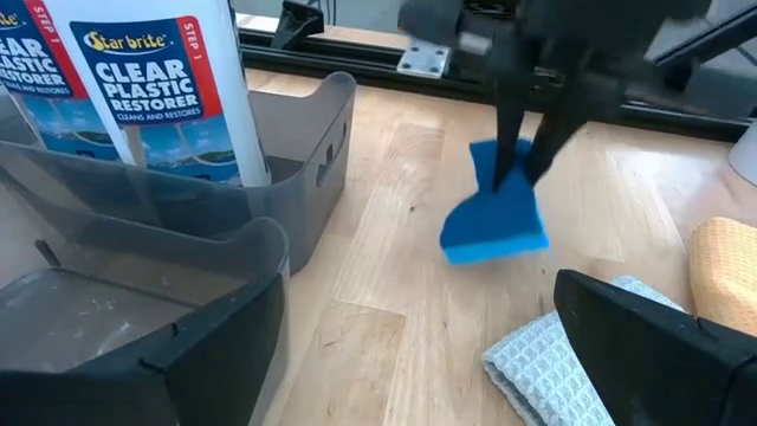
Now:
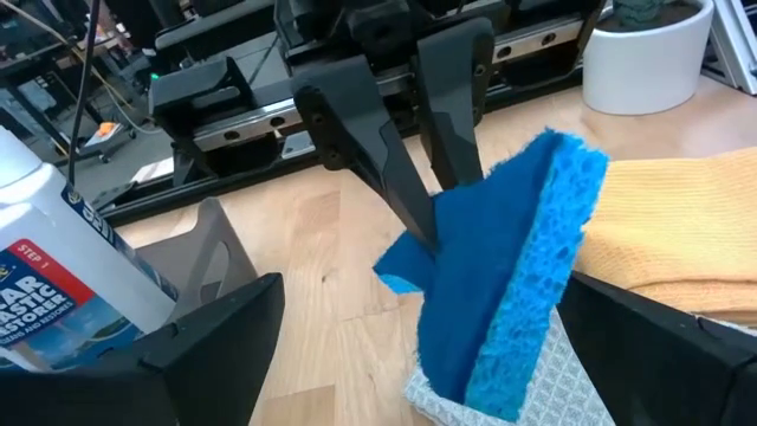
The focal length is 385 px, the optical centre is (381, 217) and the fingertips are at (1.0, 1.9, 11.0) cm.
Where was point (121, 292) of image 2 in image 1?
[236, 126]
